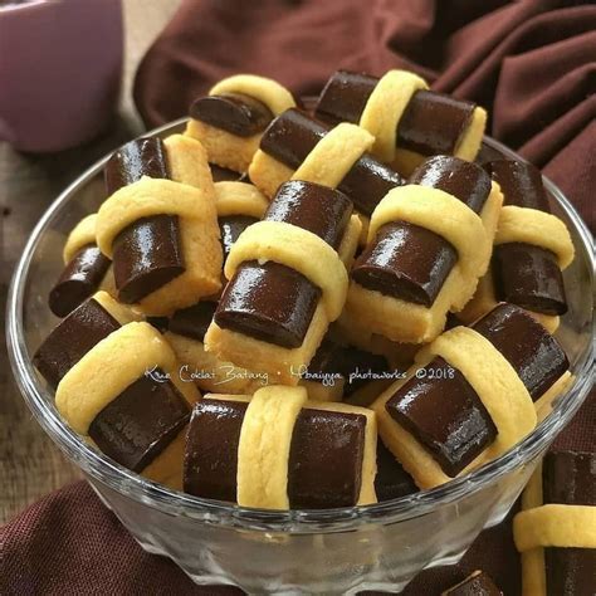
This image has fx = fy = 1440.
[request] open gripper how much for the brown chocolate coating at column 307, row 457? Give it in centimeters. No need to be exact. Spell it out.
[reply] Two centimetres
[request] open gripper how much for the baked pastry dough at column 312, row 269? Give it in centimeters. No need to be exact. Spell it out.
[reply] Three centimetres
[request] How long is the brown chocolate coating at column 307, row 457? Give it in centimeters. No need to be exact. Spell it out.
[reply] Four centimetres
